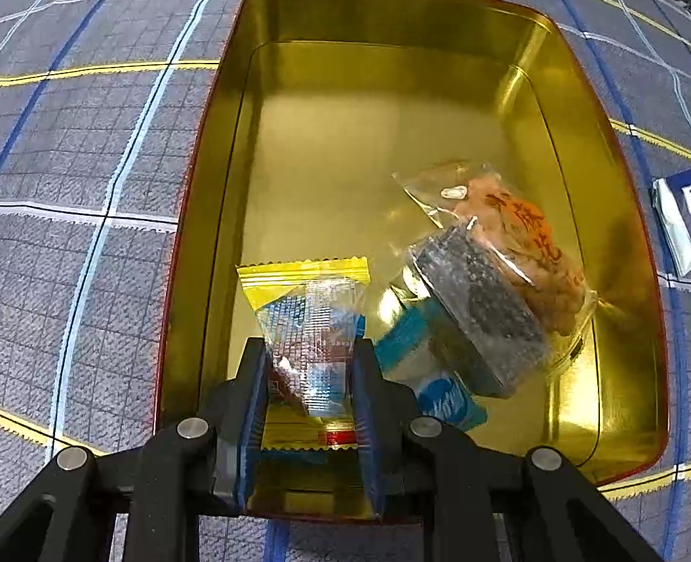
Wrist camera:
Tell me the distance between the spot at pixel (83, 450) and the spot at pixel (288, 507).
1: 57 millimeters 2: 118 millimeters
1
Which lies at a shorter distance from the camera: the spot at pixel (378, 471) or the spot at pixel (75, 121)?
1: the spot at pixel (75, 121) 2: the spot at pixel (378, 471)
2
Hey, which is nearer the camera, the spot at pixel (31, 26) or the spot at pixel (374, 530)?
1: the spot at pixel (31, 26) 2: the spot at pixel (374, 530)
2
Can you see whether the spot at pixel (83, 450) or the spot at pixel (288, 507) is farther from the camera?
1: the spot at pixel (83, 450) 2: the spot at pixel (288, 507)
2
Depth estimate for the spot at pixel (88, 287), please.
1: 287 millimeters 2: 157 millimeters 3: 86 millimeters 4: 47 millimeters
2
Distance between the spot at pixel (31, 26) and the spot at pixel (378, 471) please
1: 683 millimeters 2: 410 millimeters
2
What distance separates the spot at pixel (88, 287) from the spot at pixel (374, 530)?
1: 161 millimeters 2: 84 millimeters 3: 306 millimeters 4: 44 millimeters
1
